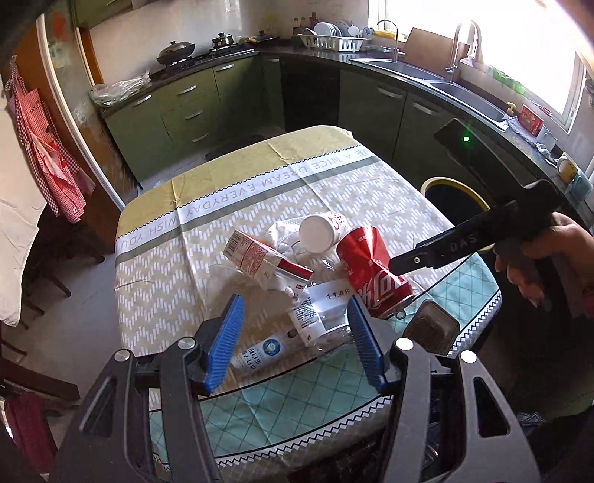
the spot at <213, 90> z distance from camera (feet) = 4.5
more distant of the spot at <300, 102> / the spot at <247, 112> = spot at <247, 112>
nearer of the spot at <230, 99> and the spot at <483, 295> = spot at <483, 295>
